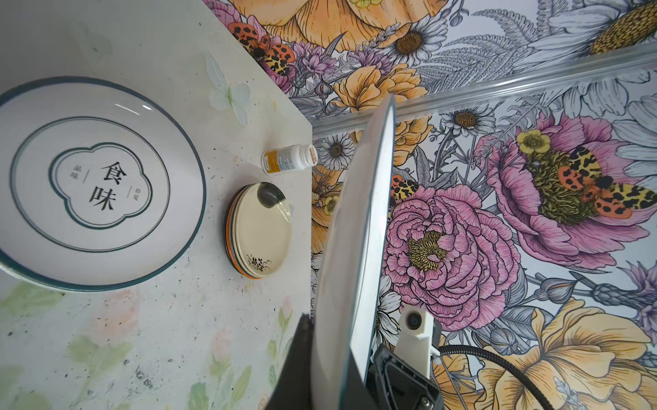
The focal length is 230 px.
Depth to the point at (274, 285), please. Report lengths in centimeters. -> Approximately 47.9 cm.
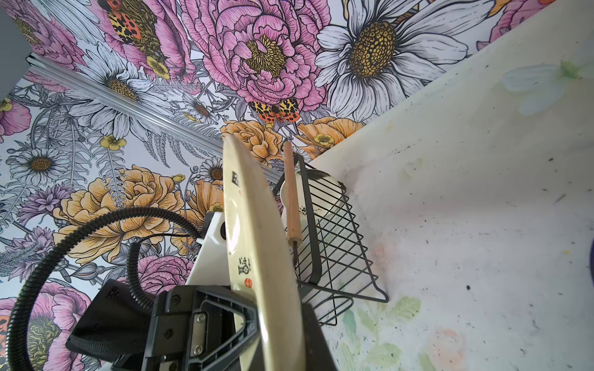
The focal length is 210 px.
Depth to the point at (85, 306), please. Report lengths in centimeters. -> Approximately 62.3 cm.
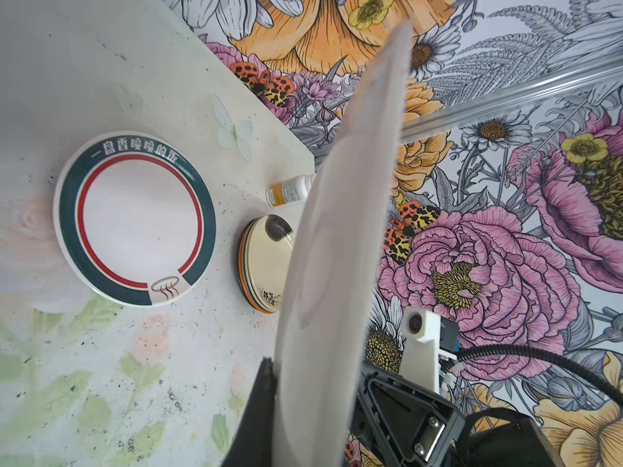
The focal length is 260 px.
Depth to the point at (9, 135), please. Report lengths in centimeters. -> Approximately 18.7 cm.
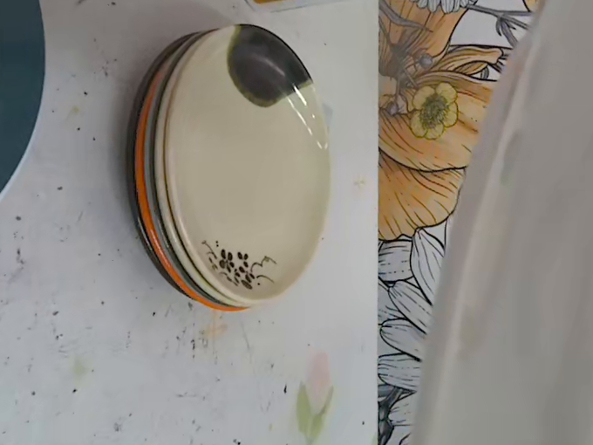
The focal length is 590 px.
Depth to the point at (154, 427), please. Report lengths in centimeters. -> Approximately 35.0 cm.
